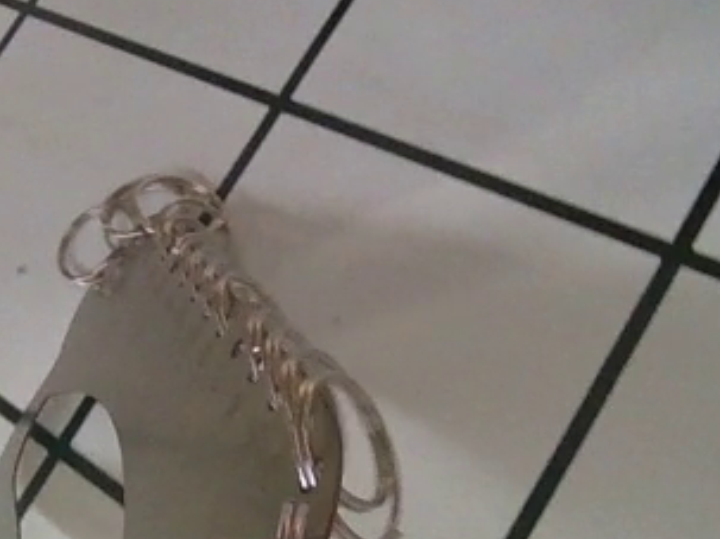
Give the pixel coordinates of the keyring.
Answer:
(174, 430)

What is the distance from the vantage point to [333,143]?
0.740 ft

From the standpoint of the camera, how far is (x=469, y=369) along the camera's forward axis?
19.4cm

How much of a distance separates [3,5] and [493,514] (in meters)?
0.21

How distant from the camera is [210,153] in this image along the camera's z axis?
9.26 inches

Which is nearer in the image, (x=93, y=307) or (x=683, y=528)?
(x=683, y=528)

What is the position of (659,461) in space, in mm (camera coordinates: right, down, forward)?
(54, 35, 177)

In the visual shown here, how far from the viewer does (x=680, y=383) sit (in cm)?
18.2

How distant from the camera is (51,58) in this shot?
266 millimetres

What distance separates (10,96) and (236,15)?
0.237 ft

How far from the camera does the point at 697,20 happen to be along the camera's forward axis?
0.21 metres

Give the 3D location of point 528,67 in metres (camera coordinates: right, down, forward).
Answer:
(0.037, -0.045, 0.218)

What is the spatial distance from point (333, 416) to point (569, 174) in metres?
0.10

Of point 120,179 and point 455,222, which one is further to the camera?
point 120,179

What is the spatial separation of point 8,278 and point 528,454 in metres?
0.14

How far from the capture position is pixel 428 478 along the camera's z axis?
187mm

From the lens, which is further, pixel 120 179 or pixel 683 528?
pixel 120 179

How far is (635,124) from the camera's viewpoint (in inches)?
8.08
